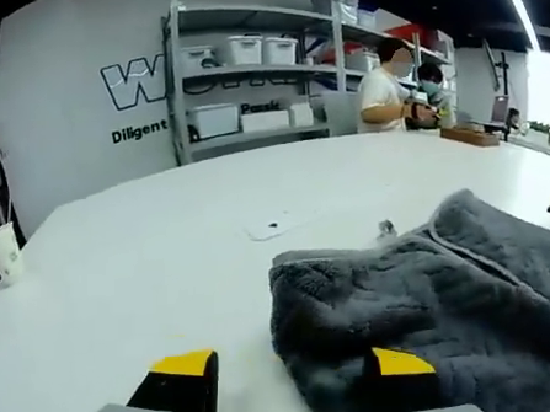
Is it the spot at (277, 395) or the spot at (163, 348) that's closer to the camera?
[A] the spot at (163, 348)
[B] the spot at (277, 395)
Answer:
B
The spot at (113, 289) and the spot at (252, 25): which is further from the camera?
[A] the spot at (252, 25)
[B] the spot at (113, 289)
Answer:
A
Work out how far the spot at (448, 52) is from the camera's viewpoint.
[A] 3285 mm
[B] 1734 mm
[C] 6224 mm
[D] 11791 mm
Answer:
A
Compare the depth of the spot at (303, 284) and the spot at (234, 178); which is closer to the camera?
[A] the spot at (303, 284)
[B] the spot at (234, 178)
Answer:
A
